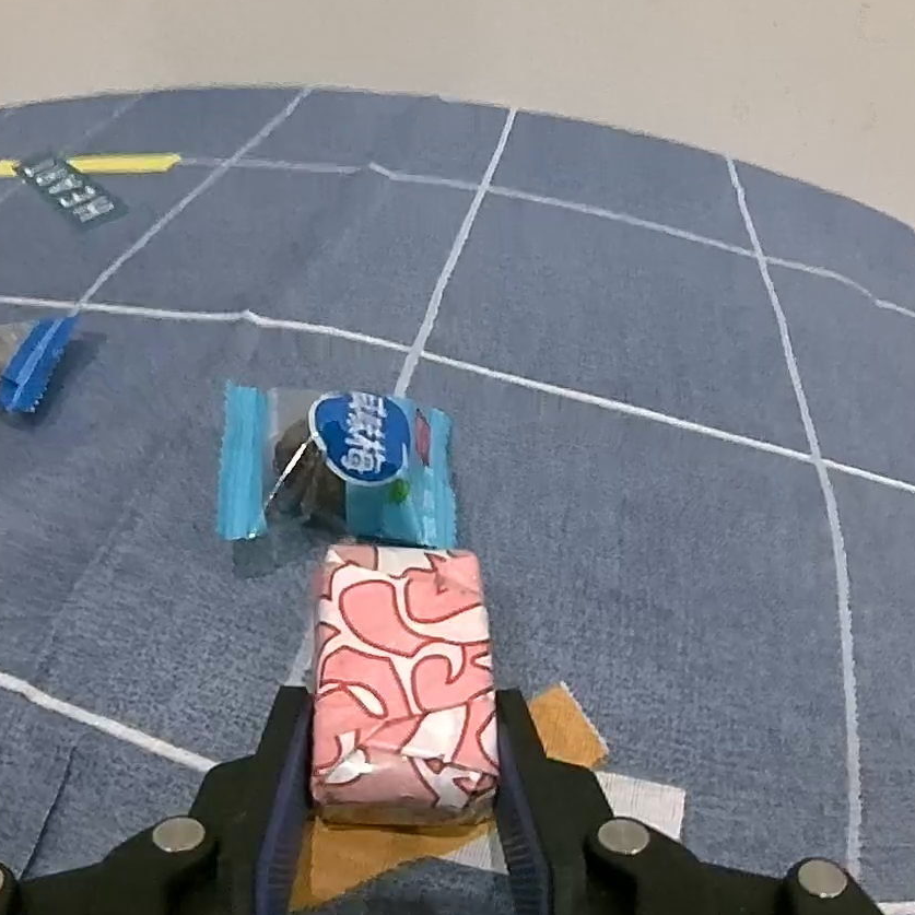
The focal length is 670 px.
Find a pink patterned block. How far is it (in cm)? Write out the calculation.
Position in the image: (403, 739)
Edge pixels: (315, 683), (493, 687)
Size in pixels = √((493 - 315)² + (687 - 683)²) = 178 px
Real size ≈ 3.0 cm
Depth = focal length · real size / size in pixels = 670 · 3.0 / 178 = 11.3 cm
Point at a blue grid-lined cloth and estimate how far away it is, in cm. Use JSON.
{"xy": [792, 497], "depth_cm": 16.4}
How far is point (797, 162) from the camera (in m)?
0.29
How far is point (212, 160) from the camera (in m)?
0.29
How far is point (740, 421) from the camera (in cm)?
18.1
